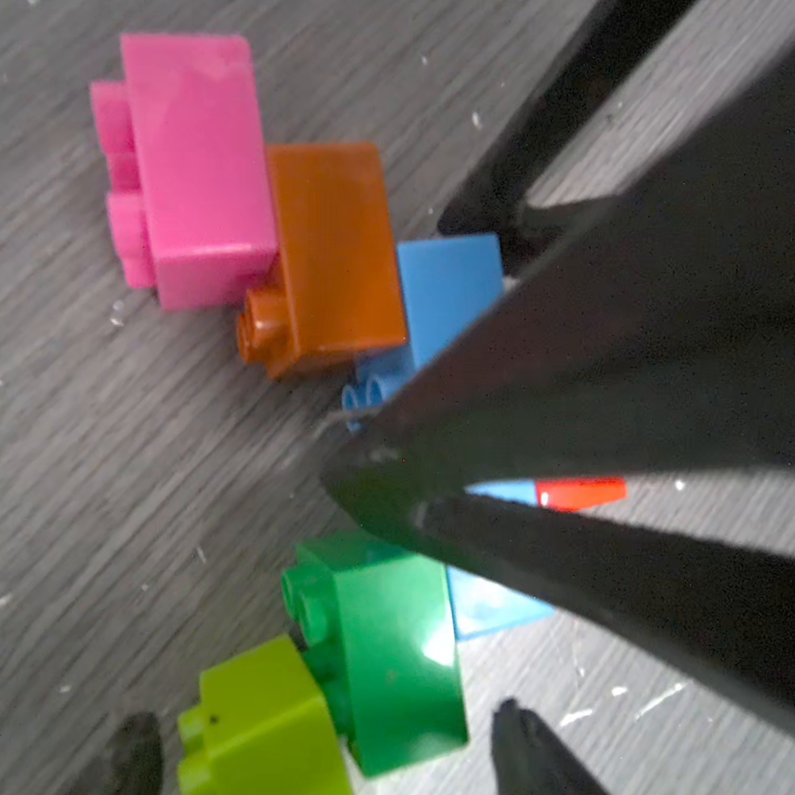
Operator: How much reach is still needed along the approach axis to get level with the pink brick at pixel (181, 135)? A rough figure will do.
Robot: Something like 3 centimeters.
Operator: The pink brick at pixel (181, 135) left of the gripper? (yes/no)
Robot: yes
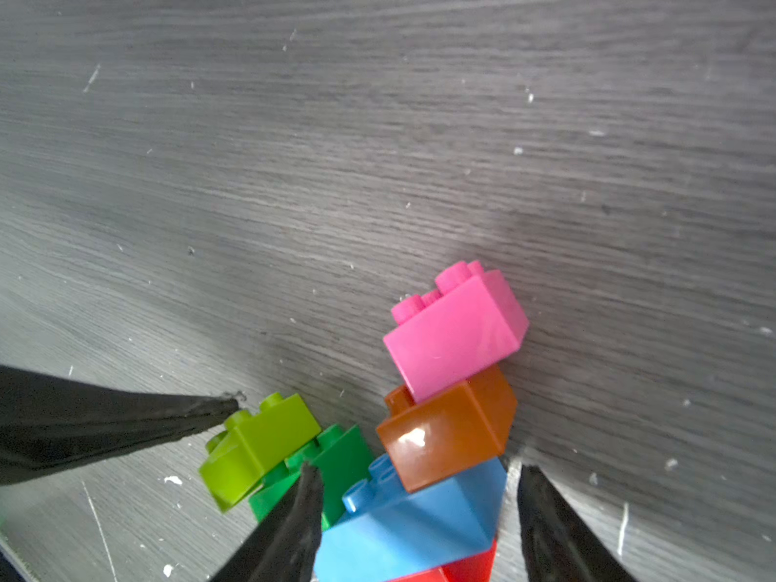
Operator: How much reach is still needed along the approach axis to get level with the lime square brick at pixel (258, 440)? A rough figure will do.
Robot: Something like 2 centimeters.
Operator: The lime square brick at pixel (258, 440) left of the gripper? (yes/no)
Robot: yes
